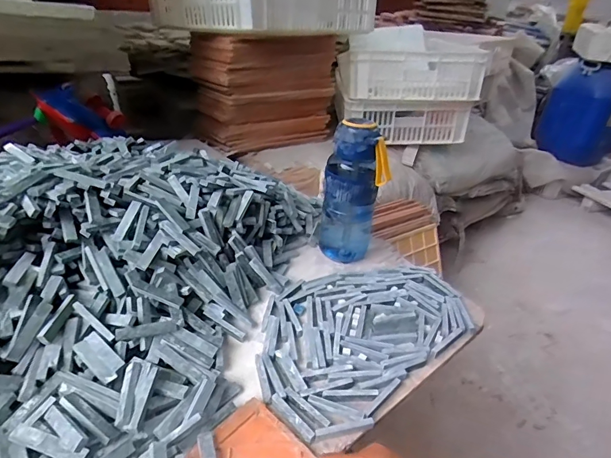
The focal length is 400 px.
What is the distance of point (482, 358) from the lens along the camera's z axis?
3.444ft

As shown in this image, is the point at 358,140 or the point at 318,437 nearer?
the point at 318,437

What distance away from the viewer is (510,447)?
881 millimetres

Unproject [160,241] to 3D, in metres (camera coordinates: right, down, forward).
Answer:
(-0.177, 0.015, 0.510)

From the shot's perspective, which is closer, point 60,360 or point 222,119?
point 60,360

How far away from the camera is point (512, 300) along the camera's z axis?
126.6 centimetres

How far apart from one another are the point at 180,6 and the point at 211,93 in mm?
199

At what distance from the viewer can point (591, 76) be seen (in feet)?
5.258

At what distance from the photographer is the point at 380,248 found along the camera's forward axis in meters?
0.685

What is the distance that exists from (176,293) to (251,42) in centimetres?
64.4

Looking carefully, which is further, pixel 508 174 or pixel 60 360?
pixel 508 174

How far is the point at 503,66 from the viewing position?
177.6cm

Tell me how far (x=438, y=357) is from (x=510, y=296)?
37.02 inches

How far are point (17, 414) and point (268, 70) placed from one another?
2.734 ft

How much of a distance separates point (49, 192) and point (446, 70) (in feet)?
3.385

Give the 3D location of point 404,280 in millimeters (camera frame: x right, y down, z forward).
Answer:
(151, 77, 599)

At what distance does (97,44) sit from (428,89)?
35.16 inches

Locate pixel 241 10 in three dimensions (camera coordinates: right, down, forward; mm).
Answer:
(-133, -460, 856)

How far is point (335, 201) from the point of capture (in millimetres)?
591

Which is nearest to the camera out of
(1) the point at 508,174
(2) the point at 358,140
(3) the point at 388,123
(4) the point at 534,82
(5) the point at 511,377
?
(2) the point at 358,140

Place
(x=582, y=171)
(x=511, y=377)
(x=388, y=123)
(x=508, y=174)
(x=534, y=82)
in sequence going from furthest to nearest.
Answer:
(x=534, y=82), (x=582, y=171), (x=508, y=174), (x=388, y=123), (x=511, y=377)

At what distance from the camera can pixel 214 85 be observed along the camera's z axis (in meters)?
0.995

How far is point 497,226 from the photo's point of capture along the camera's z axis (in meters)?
1.615
